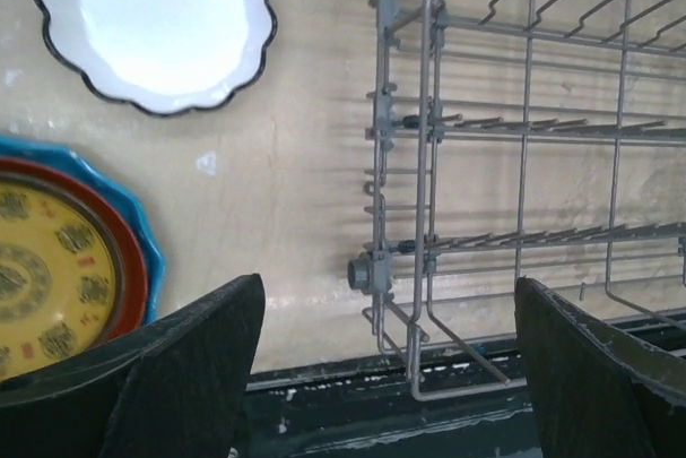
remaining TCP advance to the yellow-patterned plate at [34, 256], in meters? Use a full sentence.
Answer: Ignoring sideways offset, the yellow-patterned plate at [34, 256] is ahead of the fingertips along the approach axis by 0.114 m.
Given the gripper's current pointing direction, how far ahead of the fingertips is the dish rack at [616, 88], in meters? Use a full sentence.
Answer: The forward distance from the fingertips along the gripper's pointing direction to the dish rack at [616, 88] is 0.347 m.
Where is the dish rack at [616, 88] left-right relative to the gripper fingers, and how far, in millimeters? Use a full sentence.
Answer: The horizontal offset in the image from the tool tip to the dish rack at [616, 88] is 220 mm to the right.
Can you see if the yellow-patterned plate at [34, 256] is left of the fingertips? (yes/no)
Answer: Yes.
